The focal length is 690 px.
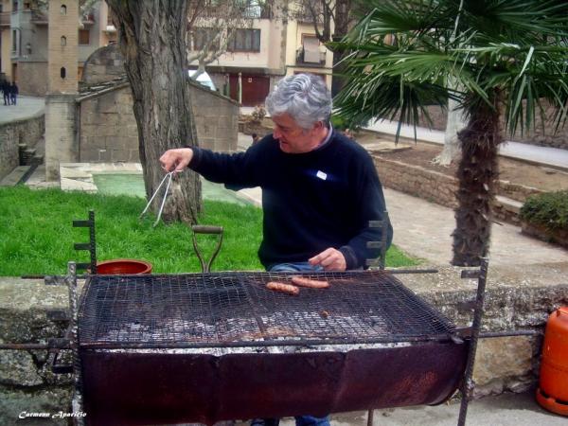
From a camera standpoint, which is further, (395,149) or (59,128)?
(395,149)

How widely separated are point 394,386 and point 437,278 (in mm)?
1671

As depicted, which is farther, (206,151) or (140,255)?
(140,255)

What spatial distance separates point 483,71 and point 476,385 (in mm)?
2502

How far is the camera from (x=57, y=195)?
891cm

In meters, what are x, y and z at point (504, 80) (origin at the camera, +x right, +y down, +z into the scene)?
(1.62, -0.97, 5.05)

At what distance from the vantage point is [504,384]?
4.11 metres

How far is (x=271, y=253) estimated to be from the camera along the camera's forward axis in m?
3.21

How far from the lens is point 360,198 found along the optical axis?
3051 millimetres

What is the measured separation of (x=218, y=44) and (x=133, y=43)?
28.8 meters

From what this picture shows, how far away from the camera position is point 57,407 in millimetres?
3295

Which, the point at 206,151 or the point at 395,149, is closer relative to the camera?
the point at 206,151

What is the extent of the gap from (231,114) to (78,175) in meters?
6.21

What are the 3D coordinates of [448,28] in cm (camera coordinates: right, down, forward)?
(137, -153, 570)

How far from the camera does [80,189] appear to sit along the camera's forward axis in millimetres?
10625

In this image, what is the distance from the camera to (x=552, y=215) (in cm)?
1077

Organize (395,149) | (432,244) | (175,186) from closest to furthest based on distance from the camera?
(175,186) → (432,244) → (395,149)

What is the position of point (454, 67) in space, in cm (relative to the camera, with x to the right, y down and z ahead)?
(124, -105, 497)

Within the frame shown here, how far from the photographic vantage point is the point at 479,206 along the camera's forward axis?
20.0 ft

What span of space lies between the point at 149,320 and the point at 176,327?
0.11 meters

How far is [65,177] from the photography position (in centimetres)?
1267

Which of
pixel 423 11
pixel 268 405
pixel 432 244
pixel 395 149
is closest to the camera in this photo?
pixel 268 405

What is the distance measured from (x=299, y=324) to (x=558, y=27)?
3.94 meters
